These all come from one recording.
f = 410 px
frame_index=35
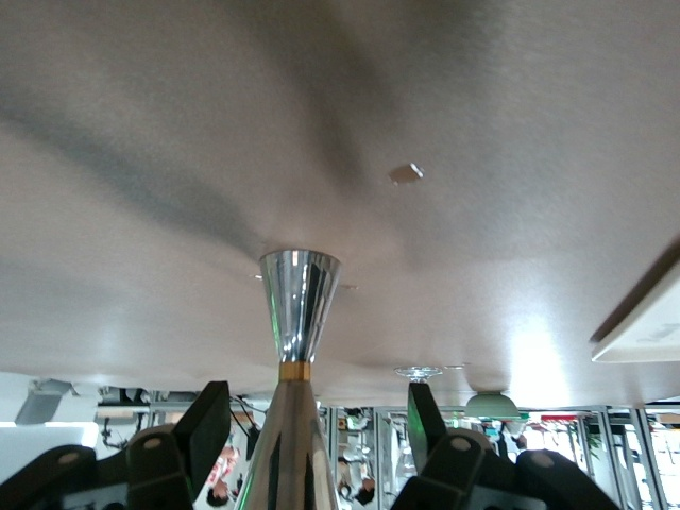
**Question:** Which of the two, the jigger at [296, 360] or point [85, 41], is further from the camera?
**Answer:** the jigger at [296, 360]

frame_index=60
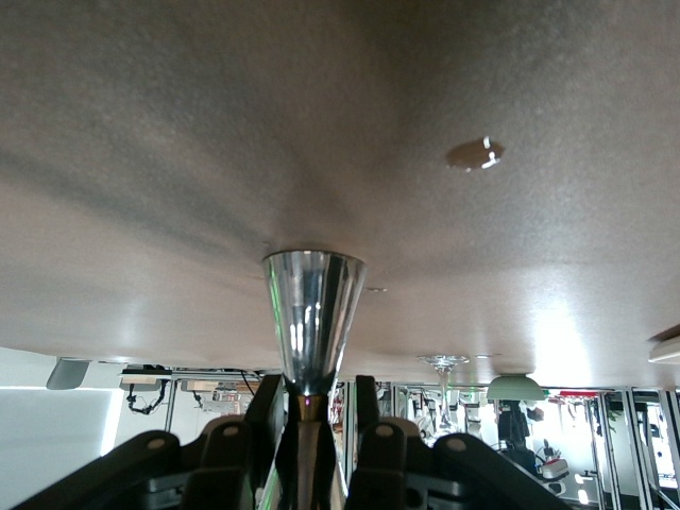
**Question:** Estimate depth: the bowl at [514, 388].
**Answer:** 37.7 in

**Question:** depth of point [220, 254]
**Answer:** 6.0 in

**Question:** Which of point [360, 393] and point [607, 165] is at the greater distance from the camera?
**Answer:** point [360, 393]

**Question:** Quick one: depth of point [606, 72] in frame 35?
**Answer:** 3.6 in

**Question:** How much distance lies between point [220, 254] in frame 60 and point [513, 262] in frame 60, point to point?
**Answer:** 4.3 in

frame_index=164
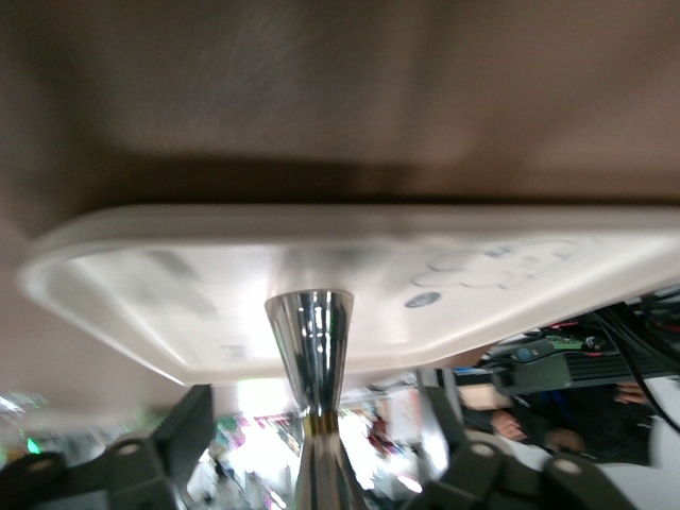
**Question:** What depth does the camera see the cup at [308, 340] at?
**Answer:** 6.6 in

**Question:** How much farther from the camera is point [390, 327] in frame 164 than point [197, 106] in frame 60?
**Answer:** 7.7 in

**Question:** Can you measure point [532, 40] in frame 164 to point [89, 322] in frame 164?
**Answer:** 5.8 in

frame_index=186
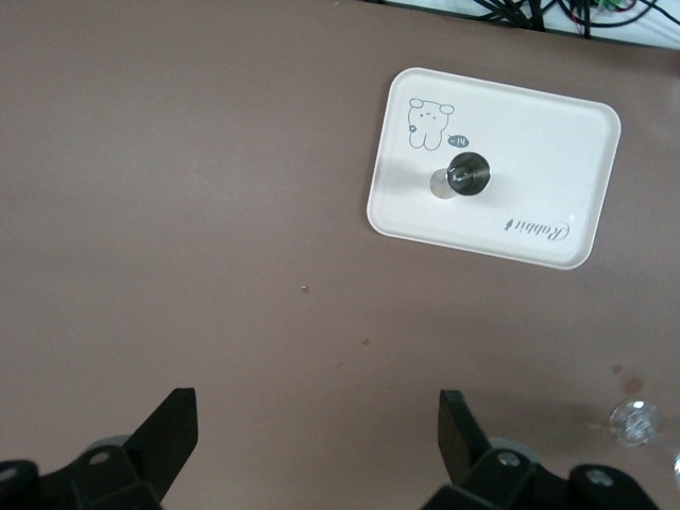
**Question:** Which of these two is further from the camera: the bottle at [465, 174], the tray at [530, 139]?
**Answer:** the tray

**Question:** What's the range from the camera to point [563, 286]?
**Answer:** 22.4 in

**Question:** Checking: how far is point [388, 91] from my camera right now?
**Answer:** 21.4 in

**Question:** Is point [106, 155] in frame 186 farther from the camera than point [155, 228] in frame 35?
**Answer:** yep

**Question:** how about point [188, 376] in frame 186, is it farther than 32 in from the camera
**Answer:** nope

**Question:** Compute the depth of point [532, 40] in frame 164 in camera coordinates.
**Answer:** 2.7 in

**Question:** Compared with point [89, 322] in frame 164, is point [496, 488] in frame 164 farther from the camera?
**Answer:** nope

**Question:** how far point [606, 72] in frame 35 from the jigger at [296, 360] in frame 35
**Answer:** 6.0 in

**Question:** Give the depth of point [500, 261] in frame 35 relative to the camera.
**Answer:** 7.9 in

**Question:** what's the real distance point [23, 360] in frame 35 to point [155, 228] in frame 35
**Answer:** 20.9 in

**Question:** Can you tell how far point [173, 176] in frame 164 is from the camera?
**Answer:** 3.7 in

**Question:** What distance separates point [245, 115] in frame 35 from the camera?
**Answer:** 4.2 in

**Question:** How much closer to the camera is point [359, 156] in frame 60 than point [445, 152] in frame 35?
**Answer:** 1.4 in

